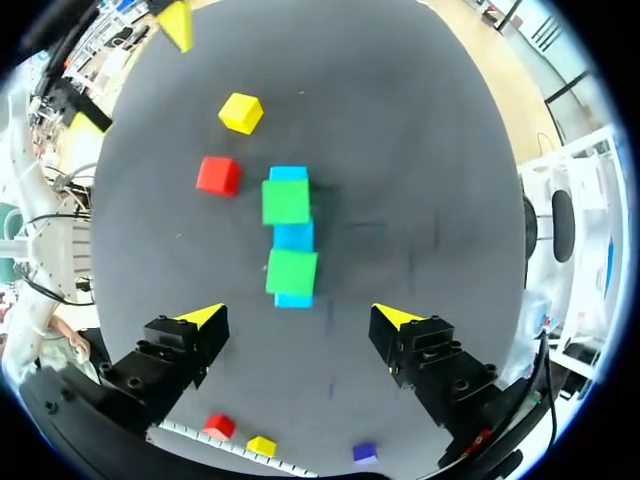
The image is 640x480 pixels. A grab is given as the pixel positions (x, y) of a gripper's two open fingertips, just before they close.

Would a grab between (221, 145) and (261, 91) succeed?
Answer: Yes

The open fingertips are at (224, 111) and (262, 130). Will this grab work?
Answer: Yes

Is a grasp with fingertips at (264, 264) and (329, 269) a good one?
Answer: Yes

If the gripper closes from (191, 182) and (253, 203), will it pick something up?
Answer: Yes

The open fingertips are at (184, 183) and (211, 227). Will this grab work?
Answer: No

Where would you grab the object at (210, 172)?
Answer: [[218, 211], [229, 151]]

